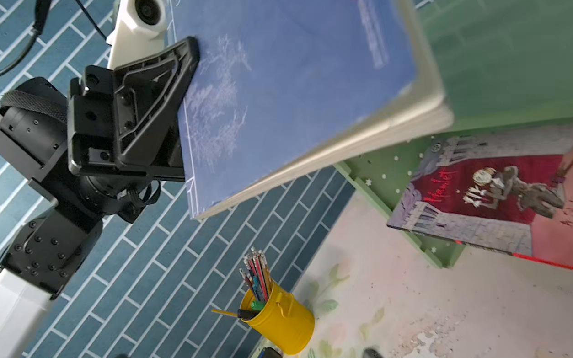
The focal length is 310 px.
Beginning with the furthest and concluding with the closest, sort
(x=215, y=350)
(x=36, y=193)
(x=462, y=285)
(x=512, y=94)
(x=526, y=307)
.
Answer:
1. (x=215, y=350)
2. (x=36, y=193)
3. (x=462, y=285)
4. (x=526, y=307)
5. (x=512, y=94)

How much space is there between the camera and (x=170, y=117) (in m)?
0.17

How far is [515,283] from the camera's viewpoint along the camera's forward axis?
421mm

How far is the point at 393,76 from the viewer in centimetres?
8.2

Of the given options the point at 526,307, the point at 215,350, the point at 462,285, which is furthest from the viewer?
the point at 215,350

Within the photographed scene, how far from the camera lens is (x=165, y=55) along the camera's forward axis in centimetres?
16.8

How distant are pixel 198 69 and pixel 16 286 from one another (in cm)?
24.4

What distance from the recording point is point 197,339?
67.9cm

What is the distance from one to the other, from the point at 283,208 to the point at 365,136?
69.8 cm

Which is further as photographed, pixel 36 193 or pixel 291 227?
pixel 291 227

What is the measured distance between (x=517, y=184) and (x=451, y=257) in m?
0.19

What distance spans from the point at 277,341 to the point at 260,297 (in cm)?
8.4

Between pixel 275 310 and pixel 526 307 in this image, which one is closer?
pixel 526 307

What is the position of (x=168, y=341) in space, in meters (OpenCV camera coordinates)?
(-0.267, 0.343, 0.650)

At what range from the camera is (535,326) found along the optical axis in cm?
37.7

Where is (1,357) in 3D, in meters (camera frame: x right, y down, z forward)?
(-0.259, 0.152, 0.239)

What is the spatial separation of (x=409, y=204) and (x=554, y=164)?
0.14 metres

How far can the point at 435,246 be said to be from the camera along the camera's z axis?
477mm

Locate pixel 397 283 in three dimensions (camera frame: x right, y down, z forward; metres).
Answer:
(0.176, 0.161, 0.535)

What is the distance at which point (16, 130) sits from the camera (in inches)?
8.44

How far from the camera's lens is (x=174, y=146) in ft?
0.61

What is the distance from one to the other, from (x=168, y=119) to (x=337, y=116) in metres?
0.11

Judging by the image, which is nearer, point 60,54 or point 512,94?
point 512,94
